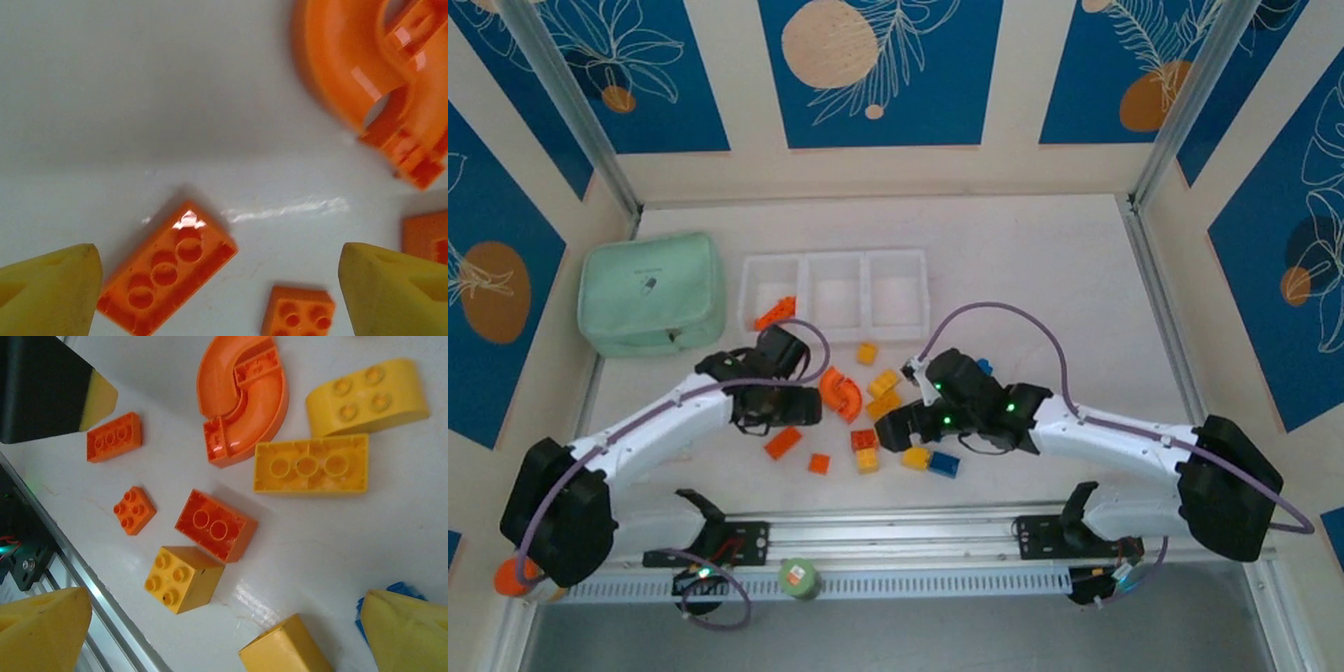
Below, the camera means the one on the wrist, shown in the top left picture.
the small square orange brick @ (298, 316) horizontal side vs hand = right
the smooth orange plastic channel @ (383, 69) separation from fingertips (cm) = 10.2
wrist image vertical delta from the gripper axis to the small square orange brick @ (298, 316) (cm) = down by 7.1
